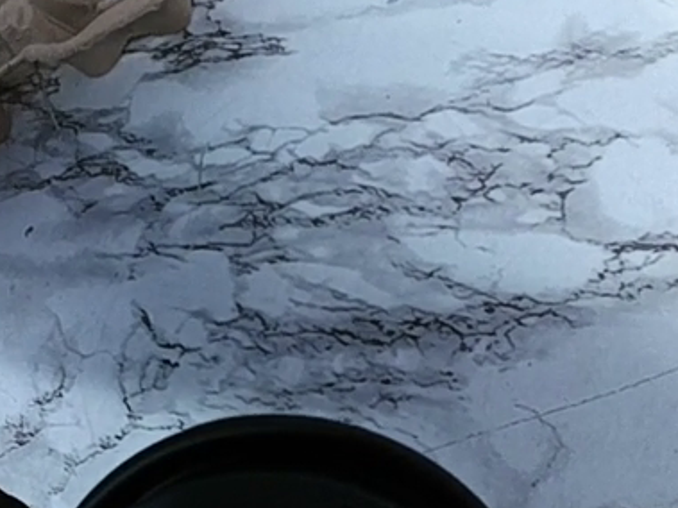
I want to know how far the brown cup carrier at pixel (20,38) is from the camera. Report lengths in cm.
Approximately 25.3 centimetres.
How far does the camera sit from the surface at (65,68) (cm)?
About 29.5 centimetres.
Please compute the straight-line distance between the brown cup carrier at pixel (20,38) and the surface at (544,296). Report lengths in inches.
Best guess: 10.0 inches.
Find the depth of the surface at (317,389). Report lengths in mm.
Roughly 212 millimetres from the viewpoint.
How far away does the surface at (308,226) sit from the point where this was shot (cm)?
Its depth is about 23.7 centimetres.
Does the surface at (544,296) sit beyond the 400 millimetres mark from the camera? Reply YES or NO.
NO
